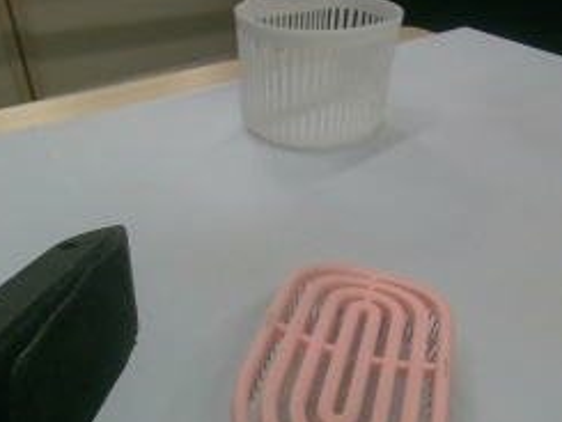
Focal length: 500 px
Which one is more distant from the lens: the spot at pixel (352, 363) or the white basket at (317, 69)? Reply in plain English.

I'd go with the white basket at (317, 69).

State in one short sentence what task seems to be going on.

The gripper seems to be about to pick up the pink item, perhaps to put it in the white basket.

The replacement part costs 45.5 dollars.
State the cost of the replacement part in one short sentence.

The replacement part costs 45.5 dollars.

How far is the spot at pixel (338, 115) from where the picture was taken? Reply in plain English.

I'd say 372 mm.

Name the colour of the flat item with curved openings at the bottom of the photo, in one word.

Pink

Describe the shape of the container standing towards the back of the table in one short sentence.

It is a short, round cylinder with an open top.

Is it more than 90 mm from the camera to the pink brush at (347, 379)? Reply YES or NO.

YES

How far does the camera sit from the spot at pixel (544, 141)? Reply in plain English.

Around 423 mm.

